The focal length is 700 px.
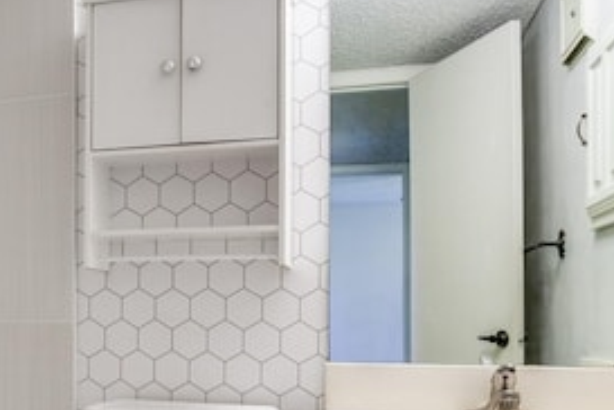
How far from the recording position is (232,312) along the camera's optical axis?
5.79 ft

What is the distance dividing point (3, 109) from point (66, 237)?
0.41 meters

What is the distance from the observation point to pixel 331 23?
1.84m

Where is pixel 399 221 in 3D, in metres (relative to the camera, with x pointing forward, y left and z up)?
(1.77, -0.21, -0.05)

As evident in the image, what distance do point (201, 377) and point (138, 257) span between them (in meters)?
0.35

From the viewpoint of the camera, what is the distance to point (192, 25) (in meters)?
1.71

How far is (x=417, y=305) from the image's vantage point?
1.73 metres

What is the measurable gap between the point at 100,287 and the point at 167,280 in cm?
19

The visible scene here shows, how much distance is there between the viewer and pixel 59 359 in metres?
1.76

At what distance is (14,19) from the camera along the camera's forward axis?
1907 millimetres

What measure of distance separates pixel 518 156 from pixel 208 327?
822mm

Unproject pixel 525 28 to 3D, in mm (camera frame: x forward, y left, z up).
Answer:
(1809, -471, 387)

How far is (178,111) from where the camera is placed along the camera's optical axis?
1.69 metres

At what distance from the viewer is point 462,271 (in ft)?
5.72

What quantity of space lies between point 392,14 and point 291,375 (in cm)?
90

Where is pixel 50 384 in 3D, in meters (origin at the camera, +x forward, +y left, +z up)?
(1.76, 0.68, -0.48)

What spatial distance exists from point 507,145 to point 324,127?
0.41m

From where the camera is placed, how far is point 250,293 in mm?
1769
